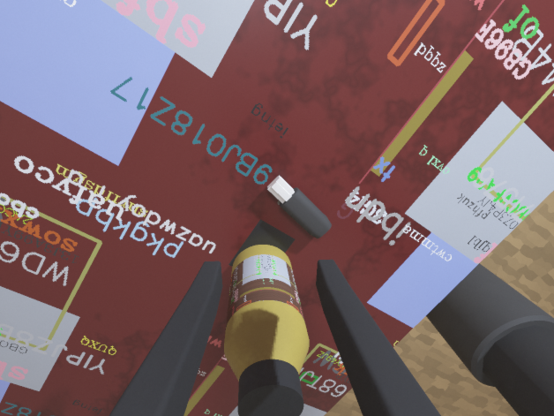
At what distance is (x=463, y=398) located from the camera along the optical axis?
1538 millimetres

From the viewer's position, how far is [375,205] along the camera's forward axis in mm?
216

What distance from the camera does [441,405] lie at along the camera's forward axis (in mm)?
1544

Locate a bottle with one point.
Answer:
(265,336)

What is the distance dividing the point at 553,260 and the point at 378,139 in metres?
1.557

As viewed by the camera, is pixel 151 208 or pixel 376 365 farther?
pixel 151 208

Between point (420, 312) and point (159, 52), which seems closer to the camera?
point (159, 52)

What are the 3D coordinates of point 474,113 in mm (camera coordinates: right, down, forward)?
(136, -65, 196)

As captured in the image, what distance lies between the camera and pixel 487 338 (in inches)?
10.00

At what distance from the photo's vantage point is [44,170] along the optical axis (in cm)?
18.6

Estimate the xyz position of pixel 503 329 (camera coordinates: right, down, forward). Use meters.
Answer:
(0.199, 0.106, 0.250)

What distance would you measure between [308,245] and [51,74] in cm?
19.8

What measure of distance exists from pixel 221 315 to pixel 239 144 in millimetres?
145

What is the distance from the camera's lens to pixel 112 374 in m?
0.255

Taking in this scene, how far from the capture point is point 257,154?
194 millimetres

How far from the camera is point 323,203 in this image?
0.211 m

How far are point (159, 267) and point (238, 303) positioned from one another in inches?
3.44

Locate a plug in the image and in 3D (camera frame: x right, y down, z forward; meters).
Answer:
(300,208), at (0.016, 0.000, 0.197)

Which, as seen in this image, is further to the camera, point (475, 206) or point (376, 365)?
point (475, 206)
